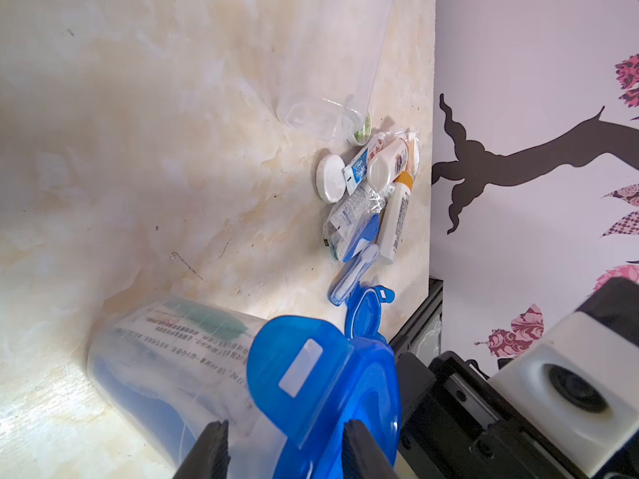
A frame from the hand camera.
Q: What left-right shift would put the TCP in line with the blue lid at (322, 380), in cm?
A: Right 1.2 centimetres.
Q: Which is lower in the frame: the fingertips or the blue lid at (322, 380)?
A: The fingertips.
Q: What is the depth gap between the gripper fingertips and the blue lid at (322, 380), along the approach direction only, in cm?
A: 1.1 centimetres.
